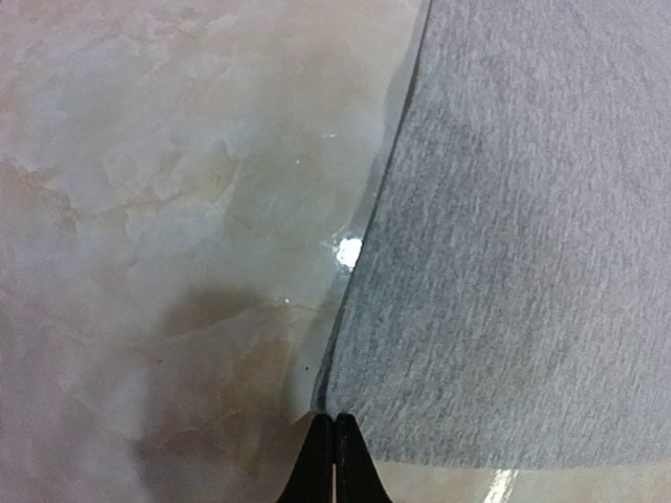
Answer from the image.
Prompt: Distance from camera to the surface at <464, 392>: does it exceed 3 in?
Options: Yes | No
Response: Yes

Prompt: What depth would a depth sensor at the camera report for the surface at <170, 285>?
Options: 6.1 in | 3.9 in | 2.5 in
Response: 3.9 in

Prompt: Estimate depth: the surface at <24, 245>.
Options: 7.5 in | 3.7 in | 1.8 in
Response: 3.7 in

